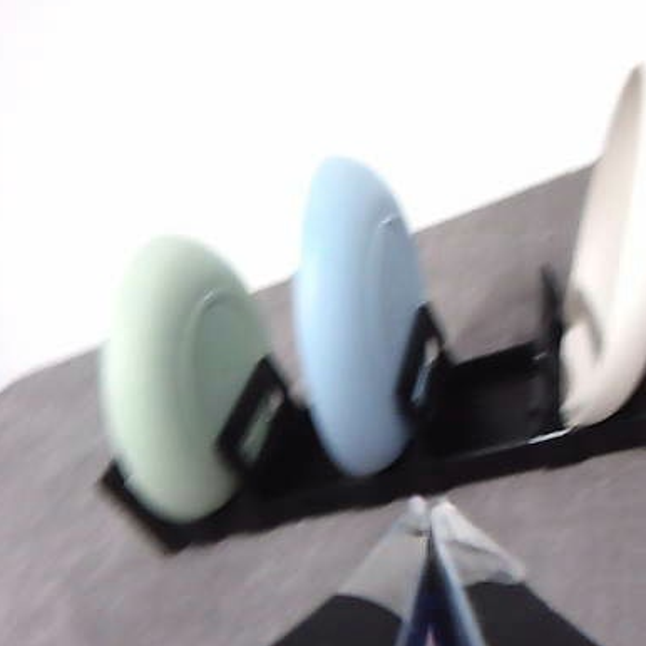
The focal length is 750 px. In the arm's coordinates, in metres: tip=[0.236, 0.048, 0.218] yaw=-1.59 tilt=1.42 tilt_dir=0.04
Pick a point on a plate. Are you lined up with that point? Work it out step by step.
Plate: pixel (186, 343)
Spot straight below the gripper: below the picture
Gap right in the picture ≈ -0.185 m
Gap up in the picture ≈ 0.305 m
Picture right, in the arm's axes = (cos(yaw), sin(yaw)) = (cos(-1.59), sin(-1.59)) = (-0.019, -1.000)
Picture up, in the arm's axes = (-sin(yaw), cos(yaw)) = (1.000, -0.019)
Move = gap right × picture right + gap up × picture up = -0.185 × (-0.019, -1.000) + 0.305 × (1.000, -0.019) = (0.309, 0.179) m
Target = tip + move = (0.236, 0.048) + (0.309, 0.179) = (0.545, 0.227) m
Length of the move = √(0.309² + 0.179²) = 0.357 m
Lined up (within 0.02 m)? 0.357 ≥ 0.02, so no
